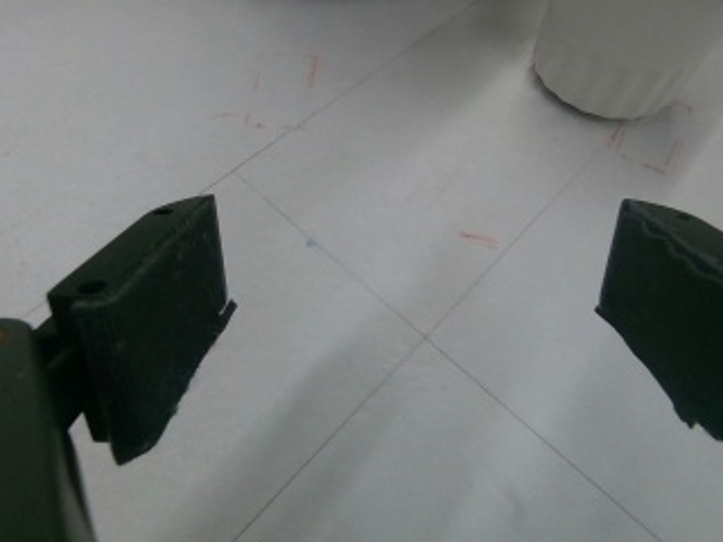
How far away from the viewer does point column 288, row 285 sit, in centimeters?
16 centimeters
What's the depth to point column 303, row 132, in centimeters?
19 centimeters
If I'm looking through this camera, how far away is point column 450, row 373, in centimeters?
15 centimeters
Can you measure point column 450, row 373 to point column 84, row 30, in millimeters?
212 millimeters
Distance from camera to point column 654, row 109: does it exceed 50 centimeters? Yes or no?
No
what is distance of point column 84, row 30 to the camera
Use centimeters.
22 centimeters
